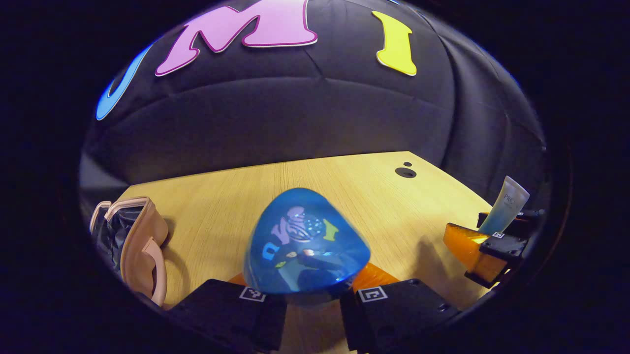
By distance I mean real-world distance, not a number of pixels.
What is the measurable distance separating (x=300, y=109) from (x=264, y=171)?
18.5 centimetres

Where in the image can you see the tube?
(507, 204)

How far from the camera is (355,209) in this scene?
25.8cm

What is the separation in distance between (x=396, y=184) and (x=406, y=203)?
64 mm

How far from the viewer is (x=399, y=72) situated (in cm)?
25.9

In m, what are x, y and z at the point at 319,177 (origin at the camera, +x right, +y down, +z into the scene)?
(0.012, -0.006, 0.342)

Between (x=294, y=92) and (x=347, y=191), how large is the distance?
247 millimetres

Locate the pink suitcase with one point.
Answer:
[142, 236]

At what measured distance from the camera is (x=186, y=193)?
0.297 meters

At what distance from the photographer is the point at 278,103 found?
0.278 m

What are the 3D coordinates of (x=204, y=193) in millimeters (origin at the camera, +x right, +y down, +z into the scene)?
(-250, 37, 297)

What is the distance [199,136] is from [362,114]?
0.390 m

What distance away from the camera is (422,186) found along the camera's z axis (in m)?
0.300

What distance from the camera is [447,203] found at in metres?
0.244

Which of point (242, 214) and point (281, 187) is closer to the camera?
point (242, 214)

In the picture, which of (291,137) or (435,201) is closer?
(435,201)

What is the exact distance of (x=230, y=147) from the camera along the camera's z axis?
333 mm

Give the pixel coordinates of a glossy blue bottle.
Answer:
[305,243]

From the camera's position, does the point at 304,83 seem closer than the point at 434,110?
Yes

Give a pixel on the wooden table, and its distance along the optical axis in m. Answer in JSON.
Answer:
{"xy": [221, 206], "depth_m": 0.266}

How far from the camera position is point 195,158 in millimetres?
327
